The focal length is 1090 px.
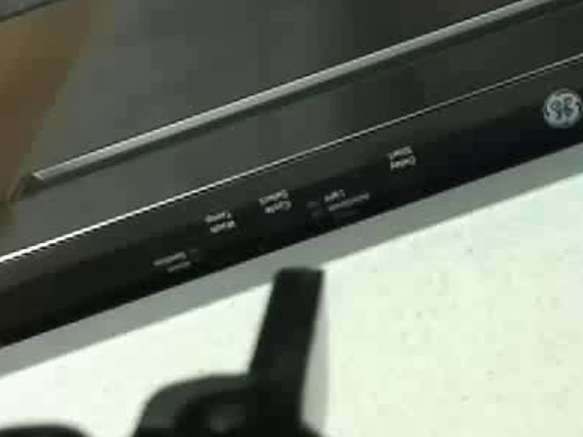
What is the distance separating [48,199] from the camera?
0.631 m

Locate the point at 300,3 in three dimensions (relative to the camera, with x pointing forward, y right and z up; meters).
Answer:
(0.798, 0.007, 0.158)

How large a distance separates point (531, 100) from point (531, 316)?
0.113m

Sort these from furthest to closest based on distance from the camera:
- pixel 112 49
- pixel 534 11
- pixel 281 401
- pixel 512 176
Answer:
pixel 112 49 > pixel 534 11 > pixel 512 176 > pixel 281 401

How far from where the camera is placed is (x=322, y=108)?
24.00 inches

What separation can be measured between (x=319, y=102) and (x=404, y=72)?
2.01 inches

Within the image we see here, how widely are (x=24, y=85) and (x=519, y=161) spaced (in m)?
0.504

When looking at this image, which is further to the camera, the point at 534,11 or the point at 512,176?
the point at 534,11

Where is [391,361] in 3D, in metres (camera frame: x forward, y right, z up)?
(0.565, 0.052, -0.074)

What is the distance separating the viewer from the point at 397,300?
0.547m

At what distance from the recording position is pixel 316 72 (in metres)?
0.665

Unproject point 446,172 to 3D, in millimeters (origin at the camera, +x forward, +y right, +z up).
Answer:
(570, 82, 24)

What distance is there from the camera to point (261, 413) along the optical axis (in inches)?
4.67

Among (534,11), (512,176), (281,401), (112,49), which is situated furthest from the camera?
(112,49)

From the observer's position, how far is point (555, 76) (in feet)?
1.836

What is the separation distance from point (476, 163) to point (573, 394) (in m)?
0.136

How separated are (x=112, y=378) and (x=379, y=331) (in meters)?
0.133

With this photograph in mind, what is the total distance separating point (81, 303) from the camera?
23.41 inches

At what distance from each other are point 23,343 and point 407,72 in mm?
250

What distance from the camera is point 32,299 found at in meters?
0.592

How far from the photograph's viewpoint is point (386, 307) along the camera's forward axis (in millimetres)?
550

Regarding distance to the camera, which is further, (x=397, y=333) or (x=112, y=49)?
(x=112, y=49)
